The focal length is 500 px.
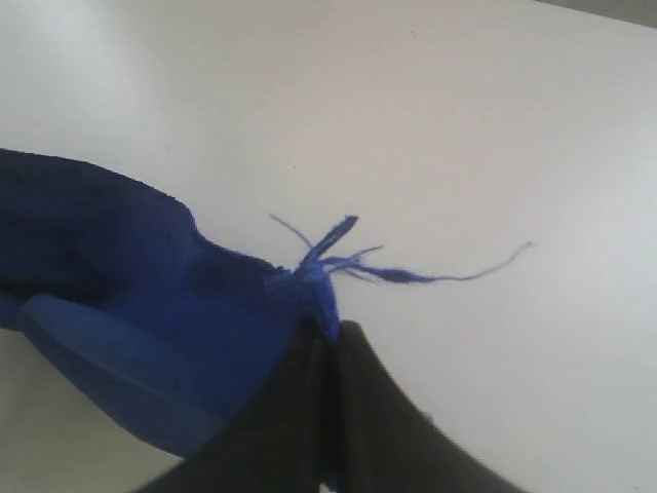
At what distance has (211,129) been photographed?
0.524 metres

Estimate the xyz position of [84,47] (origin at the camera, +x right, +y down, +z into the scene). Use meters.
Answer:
(-0.276, -0.204, 0.582)

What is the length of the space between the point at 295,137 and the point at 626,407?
372 millimetres

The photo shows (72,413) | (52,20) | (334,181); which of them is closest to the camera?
(72,413)

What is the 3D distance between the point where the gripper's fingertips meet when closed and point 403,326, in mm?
321

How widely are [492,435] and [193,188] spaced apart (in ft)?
1.116

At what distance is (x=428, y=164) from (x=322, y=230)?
125 millimetres

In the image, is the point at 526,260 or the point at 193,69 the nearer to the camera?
the point at 526,260

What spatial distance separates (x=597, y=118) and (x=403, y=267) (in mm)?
259

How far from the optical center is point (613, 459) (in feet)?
1.243

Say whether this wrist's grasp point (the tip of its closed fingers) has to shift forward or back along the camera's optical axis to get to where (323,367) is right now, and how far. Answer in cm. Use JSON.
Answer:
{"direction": "back", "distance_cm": 2.5}

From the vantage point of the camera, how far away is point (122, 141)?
1.711 feet

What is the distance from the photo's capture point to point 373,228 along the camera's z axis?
470 mm

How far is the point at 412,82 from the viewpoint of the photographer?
0.545m

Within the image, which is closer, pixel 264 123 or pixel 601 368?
pixel 601 368

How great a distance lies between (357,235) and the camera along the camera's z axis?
46.7 cm

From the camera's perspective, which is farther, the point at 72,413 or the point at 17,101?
the point at 17,101

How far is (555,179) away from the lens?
48.6 centimetres

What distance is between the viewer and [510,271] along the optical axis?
1.463ft

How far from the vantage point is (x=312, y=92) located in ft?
1.782

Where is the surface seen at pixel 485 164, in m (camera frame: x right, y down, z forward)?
(0.154, -0.061, 0.496)

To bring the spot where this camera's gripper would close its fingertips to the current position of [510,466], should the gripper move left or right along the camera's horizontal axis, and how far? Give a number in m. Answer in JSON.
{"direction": "right", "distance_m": 0.137}

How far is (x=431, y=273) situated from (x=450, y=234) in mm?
43

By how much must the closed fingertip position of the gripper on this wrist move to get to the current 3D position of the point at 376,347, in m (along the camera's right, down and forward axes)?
(0.041, 0.069, 0.302)

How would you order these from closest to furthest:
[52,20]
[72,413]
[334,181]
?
1. [72,413]
2. [334,181]
3. [52,20]

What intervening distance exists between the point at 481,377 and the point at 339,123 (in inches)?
10.97

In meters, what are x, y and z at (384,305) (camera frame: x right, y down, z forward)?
(0.049, 0.068, 0.437)
